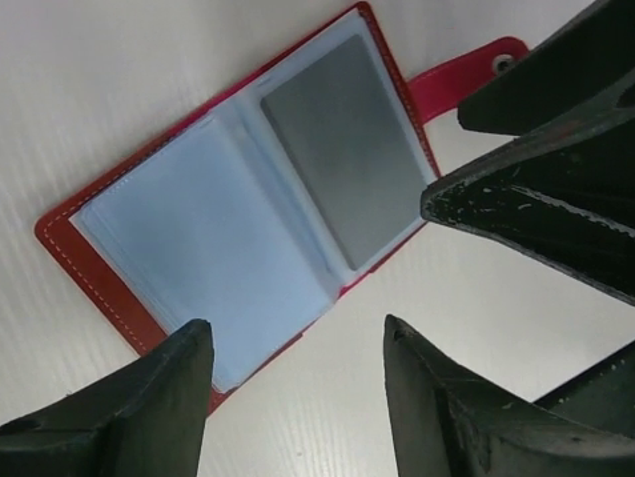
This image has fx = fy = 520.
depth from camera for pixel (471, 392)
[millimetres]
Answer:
~91 millimetres
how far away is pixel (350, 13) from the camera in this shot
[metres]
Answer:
~0.219 metres
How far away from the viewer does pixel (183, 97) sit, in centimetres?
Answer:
~19.3 centimetres
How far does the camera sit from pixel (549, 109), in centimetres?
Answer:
~21.3 centimetres
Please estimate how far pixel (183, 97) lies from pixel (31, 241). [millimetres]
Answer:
~74 millimetres
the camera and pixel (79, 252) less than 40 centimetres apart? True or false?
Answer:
true
